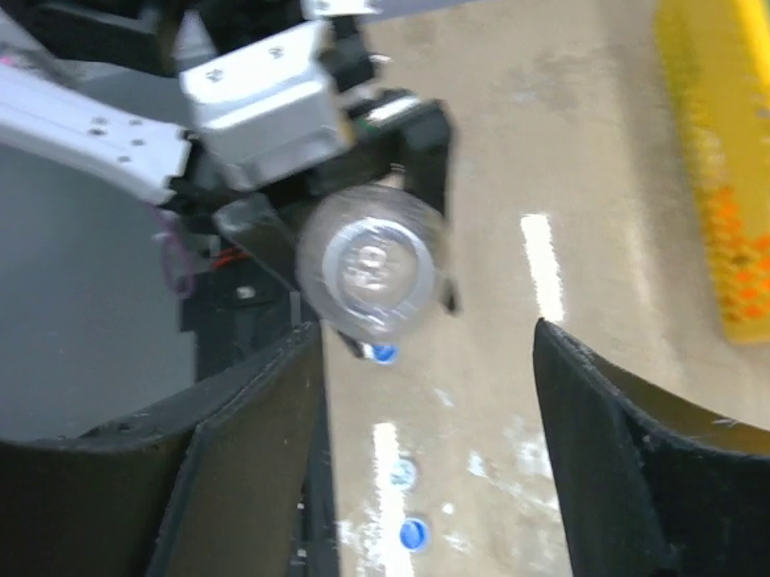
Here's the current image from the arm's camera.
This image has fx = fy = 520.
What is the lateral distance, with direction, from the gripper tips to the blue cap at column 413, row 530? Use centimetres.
1.5 to the left

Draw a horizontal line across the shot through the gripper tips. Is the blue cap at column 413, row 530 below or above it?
below

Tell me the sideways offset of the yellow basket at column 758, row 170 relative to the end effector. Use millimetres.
236 to the right

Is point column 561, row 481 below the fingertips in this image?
yes

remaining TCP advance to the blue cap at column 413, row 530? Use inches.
1.5

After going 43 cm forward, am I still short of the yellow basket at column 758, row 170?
no

